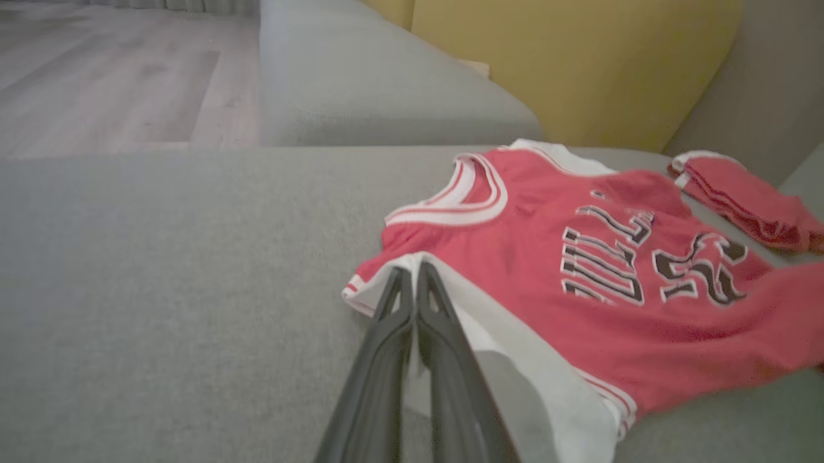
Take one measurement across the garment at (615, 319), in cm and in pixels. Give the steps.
Physical size ≈ 21.8 cm
Edge pixels: (408, 206), (736, 386)
Apparent size = sqrt((736 - 408)^2 + (386 - 206)^2) = 374 px
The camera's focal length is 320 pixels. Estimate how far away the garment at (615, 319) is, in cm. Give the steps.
Distance = focal length * physical size / apparent size = 320 * 21.8 / 374 = 18.7 cm
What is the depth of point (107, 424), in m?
0.119
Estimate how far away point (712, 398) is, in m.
0.176
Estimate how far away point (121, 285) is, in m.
0.166
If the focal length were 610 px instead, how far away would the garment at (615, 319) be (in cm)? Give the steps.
Distance = focal length * physical size / apparent size = 610 * 21.8 / 374 = 35.6 cm
